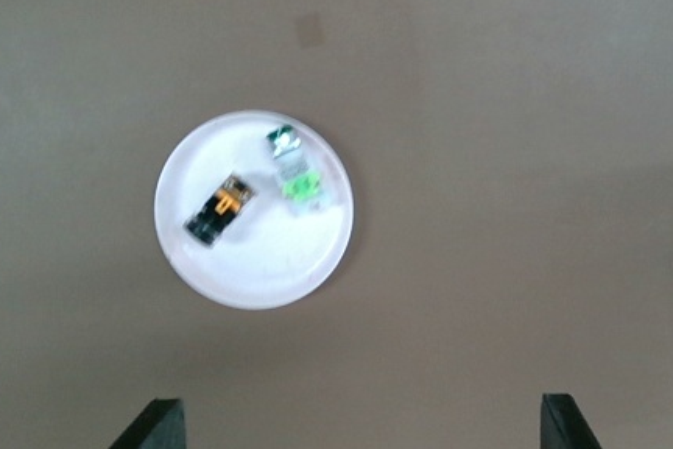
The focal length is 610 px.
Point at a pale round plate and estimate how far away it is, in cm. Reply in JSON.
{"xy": [273, 256], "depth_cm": 58.9}
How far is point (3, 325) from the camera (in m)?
0.590
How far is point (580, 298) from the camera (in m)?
0.600
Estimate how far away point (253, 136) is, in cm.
57.5
